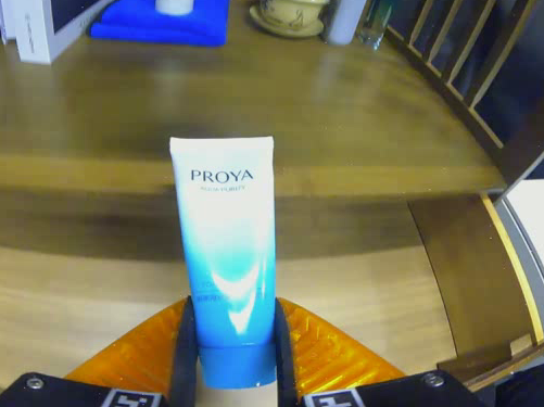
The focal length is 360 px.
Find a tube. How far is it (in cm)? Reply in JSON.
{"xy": [227, 239], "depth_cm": 11.5}
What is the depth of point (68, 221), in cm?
29.5
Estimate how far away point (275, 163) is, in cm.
22.8
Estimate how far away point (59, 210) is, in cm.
30.3
